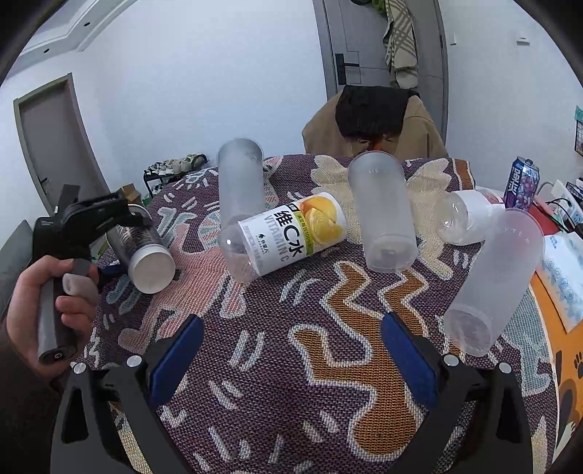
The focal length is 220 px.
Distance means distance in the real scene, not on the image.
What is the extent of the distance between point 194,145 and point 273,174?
1.642 metres

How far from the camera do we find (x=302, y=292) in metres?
0.224

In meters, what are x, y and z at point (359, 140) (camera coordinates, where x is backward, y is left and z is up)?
(-0.789, -0.268, 0.433)

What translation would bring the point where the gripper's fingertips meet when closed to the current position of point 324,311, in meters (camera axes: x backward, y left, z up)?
(-0.075, -0.030, -0.022)

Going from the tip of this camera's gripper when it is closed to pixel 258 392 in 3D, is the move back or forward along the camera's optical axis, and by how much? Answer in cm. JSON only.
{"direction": "forward", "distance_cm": 2.3}

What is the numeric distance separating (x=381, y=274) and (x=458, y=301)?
96 millimetres

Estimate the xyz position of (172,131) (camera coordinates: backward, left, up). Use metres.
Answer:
(-1.545, 1.032, 1.029)

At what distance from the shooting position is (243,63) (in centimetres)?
114.5

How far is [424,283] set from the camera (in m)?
0.206

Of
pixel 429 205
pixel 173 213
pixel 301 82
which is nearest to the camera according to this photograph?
pixel 429 205

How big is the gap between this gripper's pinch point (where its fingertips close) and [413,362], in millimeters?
75

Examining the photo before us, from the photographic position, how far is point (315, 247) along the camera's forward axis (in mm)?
233

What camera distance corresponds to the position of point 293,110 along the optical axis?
54.01 inches

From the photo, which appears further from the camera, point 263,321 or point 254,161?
point 254,161

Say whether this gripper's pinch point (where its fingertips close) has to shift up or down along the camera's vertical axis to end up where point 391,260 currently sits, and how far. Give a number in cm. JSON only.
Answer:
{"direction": "up", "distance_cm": 2.5}

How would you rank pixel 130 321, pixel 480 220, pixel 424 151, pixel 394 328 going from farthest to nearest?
pixel 424 151 → pixel 130 321 → pixel 480 220 → pixel 394 328

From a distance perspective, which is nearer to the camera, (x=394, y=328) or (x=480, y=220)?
(x=394, y=328)

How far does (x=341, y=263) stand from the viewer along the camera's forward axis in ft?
0.809

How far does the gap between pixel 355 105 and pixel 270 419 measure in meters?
0.932

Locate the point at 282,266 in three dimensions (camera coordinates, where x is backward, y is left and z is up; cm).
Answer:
(-23.2, 0.9, -1.7)

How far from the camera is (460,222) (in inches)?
8.22

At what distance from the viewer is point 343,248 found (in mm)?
263

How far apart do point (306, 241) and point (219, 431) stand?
195 millimetres

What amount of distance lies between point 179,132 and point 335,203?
1.919 metres

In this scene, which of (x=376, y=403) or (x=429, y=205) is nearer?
(x=376, y=403)

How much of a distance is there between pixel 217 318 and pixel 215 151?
1.791 m

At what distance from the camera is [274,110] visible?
1386mm
